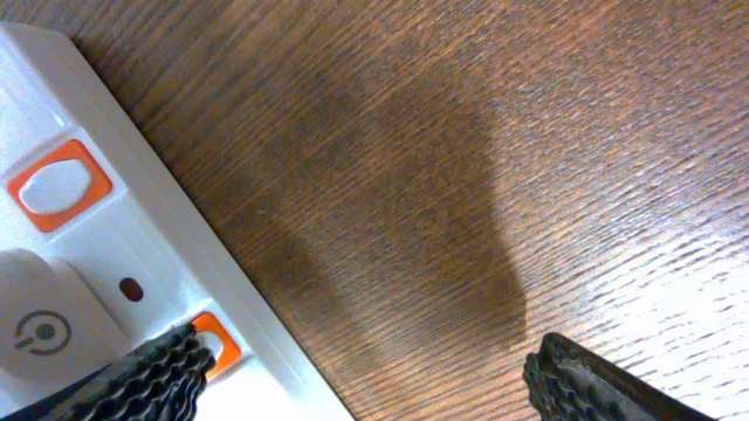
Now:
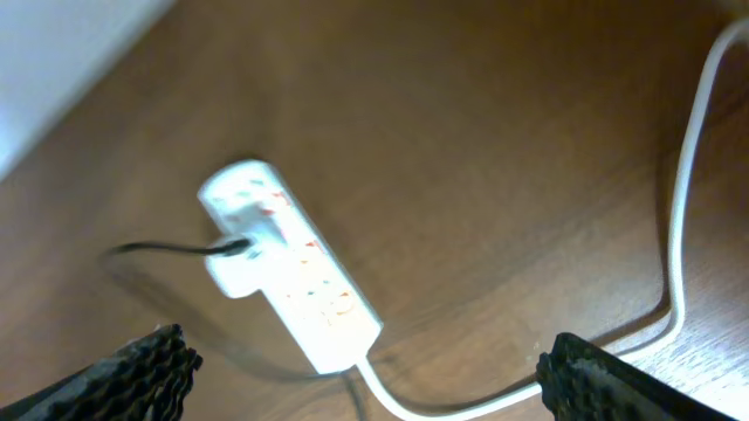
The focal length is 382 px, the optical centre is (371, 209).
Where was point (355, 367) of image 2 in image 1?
out of view
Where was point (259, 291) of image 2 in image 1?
hidden
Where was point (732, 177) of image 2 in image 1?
out of view
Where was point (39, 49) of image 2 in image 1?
out of view
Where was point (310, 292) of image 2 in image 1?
out of view
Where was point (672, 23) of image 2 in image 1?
out of view
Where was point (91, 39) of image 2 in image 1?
out of view
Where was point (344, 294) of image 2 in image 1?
out of view
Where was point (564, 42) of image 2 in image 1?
out of view
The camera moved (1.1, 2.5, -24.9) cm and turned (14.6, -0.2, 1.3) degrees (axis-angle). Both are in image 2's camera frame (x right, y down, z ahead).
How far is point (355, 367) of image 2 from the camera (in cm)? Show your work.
In image 1: out of view, so can't triangulate
Estimated depth ≈ 35.4 cm
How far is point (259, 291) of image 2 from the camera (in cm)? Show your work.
In image 1: hidden, so can't triangulate
Estimated depth ≈ 37.4 cm
